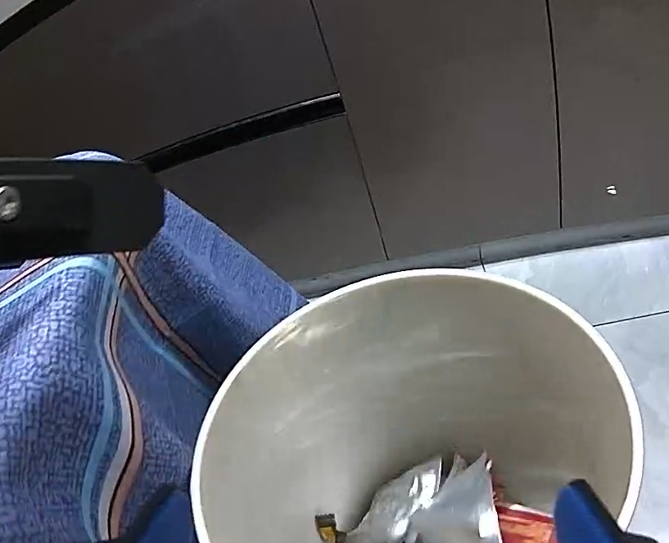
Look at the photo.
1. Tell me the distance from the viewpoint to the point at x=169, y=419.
8.7 inches
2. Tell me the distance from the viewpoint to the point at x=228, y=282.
12.6 inches
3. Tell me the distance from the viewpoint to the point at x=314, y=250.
37.4 inches
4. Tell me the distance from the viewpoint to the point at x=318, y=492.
12.1 inches
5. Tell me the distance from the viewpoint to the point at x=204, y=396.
11.4 inches
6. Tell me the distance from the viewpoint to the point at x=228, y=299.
11.7 inches
